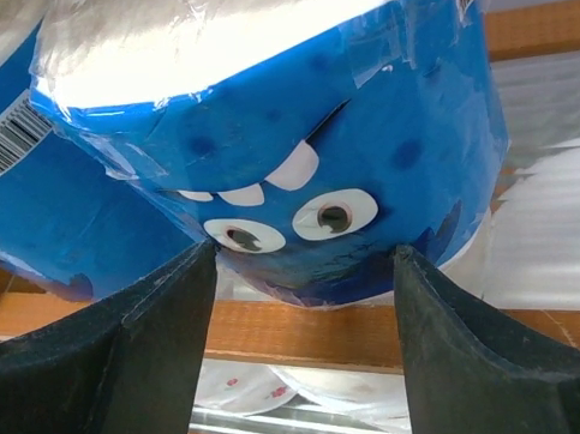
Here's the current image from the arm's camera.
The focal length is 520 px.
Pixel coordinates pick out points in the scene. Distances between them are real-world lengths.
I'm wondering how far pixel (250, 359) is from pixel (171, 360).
8 cm
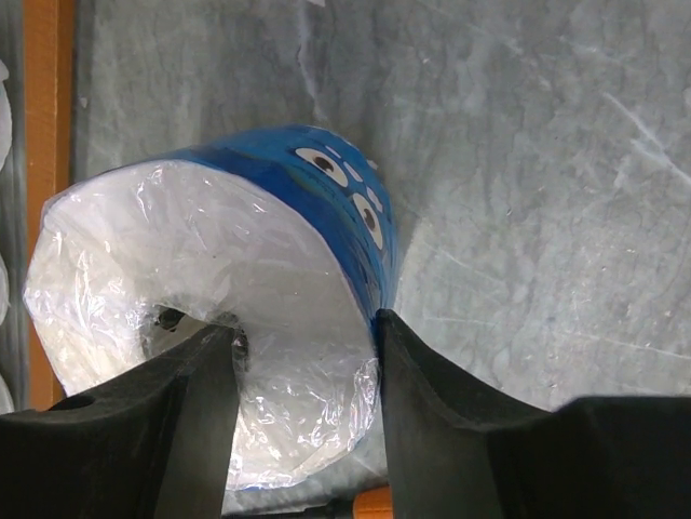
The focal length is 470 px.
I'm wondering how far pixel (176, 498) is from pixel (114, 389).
2 cm
